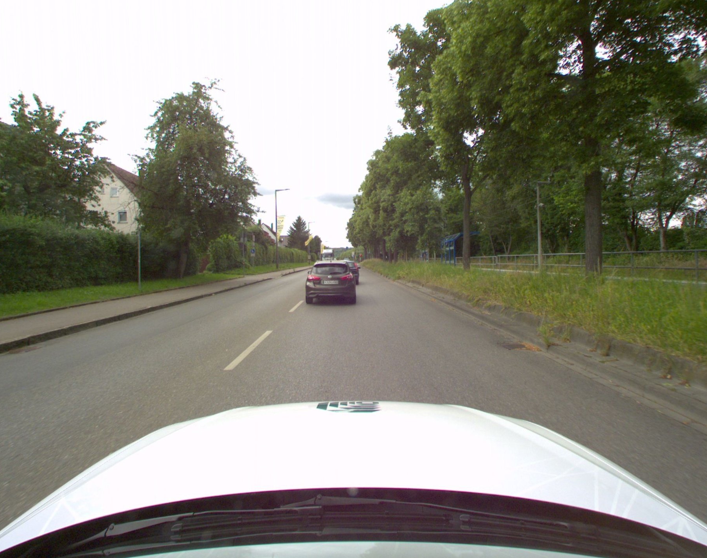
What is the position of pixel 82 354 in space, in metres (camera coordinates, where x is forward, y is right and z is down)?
(6.64, -4.78, 1.30)

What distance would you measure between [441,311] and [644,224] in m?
24.5

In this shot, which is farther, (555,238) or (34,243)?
(555,238)

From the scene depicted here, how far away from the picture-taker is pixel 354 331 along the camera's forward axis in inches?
320

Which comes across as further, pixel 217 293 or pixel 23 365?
pixel 217 293

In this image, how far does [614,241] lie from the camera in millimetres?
29258

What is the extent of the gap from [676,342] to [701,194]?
24070mm

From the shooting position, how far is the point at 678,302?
5377 millimetres

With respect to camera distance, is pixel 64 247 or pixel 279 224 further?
pixel 279 224

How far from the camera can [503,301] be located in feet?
29.1

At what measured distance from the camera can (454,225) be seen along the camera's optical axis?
6153 centimetres

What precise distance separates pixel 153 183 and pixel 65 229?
7.76 meters

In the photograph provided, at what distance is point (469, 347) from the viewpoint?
672 centimetres

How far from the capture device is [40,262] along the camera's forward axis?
608 inches

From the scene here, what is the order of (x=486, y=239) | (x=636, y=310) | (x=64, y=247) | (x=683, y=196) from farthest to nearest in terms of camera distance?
(x=486, y=239)
(x=683, y=196)
(x=64, y=247)
(x=636, y=310)

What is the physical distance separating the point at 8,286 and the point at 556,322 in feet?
59.5

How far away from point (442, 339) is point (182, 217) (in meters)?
20.4

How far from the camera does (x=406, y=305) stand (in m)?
12.7

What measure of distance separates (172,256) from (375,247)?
55720 millimetres

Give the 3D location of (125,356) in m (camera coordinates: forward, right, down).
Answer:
(6.43, -3.89, 1.29)

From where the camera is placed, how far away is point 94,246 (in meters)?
17.9

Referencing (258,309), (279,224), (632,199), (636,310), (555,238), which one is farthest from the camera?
(279,224)

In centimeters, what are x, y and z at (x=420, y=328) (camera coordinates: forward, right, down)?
(851, 147, 107)
